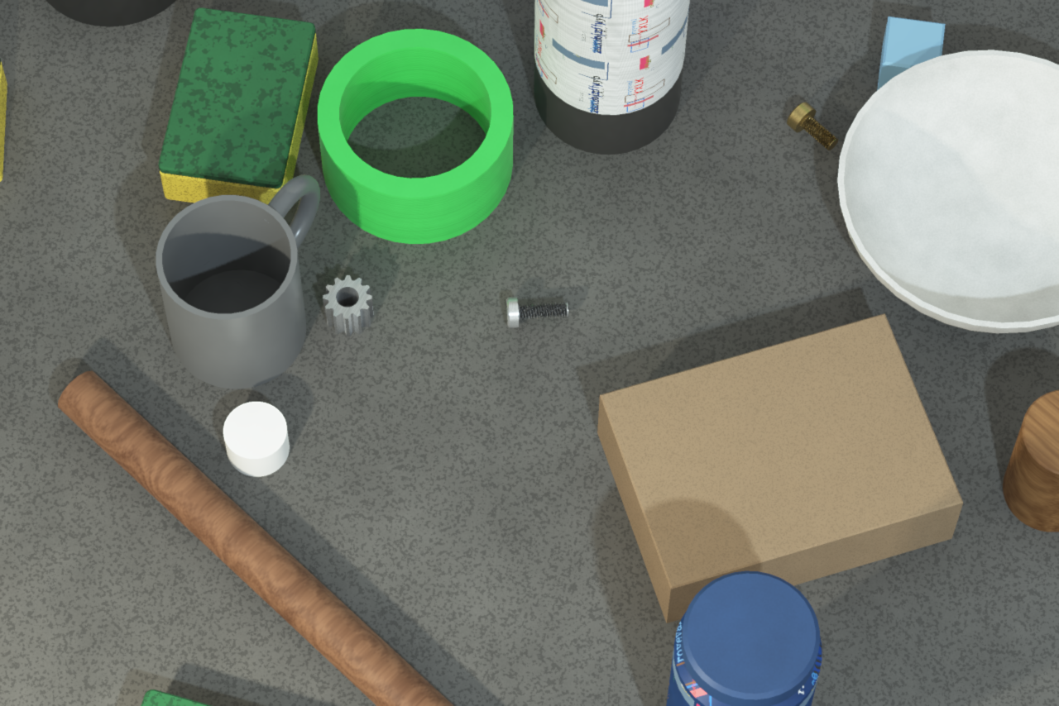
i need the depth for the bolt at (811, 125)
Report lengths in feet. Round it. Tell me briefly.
Estimated at 5 ft.
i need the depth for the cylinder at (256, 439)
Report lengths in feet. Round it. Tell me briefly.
Estimated at 5 ft.
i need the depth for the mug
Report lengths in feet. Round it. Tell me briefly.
Estimated at 5 ft.
